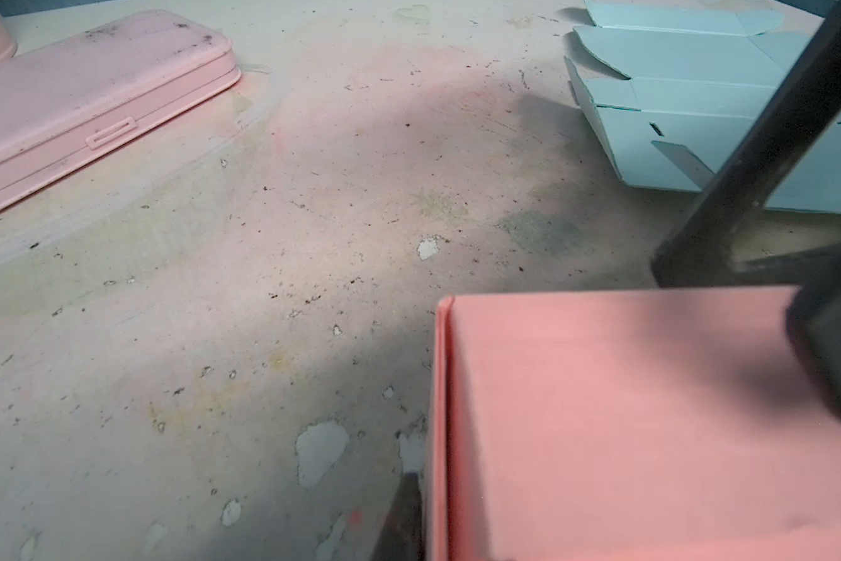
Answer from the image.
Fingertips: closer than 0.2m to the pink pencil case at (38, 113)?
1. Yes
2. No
2. No
